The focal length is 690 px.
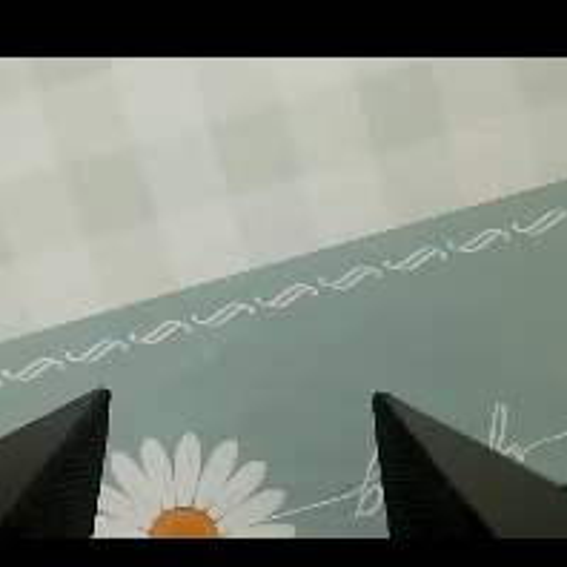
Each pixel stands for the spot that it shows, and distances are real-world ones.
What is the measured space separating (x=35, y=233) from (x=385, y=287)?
0.595 feet

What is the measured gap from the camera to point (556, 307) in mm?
368

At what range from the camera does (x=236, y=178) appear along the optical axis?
35.1 centimetres

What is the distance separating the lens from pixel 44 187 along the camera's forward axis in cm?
34.4

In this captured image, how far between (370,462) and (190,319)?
12.3 cm

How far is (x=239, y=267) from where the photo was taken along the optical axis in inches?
13.95

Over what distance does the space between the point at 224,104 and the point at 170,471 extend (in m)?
0.192

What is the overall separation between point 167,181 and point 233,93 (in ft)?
0.181

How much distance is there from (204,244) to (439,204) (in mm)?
122

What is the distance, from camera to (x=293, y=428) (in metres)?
0.363

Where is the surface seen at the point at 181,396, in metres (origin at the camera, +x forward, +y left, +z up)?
(0.358, 0.053, -0.059)

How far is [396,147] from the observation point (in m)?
0.355

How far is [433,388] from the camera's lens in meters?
0.366

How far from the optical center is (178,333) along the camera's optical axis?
1.164ft

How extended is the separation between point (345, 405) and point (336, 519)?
64 millimetres

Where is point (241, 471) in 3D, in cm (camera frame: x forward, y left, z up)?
(36.3, 2.2, -10.0)

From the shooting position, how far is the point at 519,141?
359mm

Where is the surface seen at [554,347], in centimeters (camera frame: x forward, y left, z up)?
(36.9, -14.3, -3.4)
